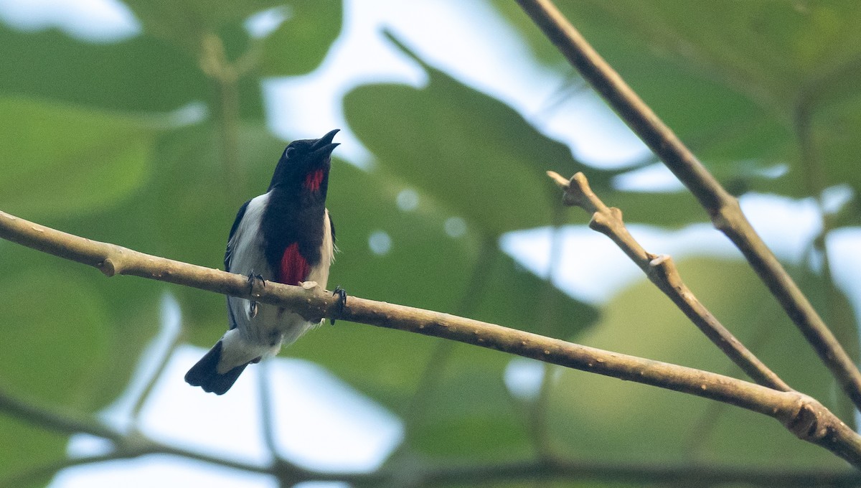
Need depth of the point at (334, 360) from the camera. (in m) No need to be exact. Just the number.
0.53
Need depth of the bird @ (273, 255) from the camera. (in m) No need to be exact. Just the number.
0.48
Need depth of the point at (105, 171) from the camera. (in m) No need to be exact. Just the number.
0.50
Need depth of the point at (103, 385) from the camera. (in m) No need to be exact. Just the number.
0.52
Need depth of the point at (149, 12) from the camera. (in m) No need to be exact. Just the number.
0.49
